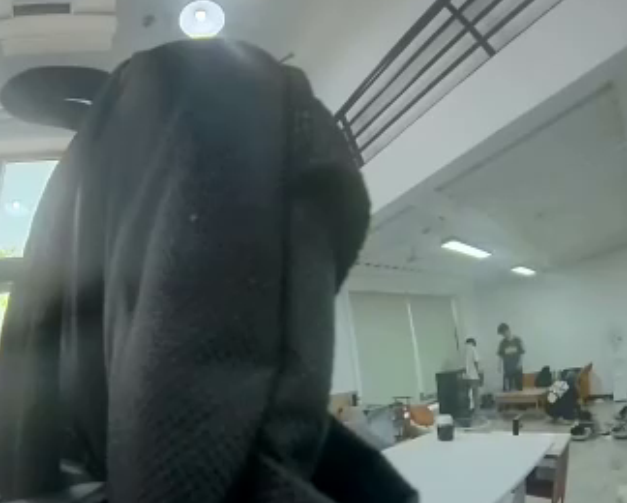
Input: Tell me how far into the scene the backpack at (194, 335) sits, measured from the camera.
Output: 6 centimetres.
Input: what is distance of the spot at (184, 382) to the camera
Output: 5 centimetres.
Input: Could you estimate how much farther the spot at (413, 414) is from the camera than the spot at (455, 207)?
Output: 74 centimetres.
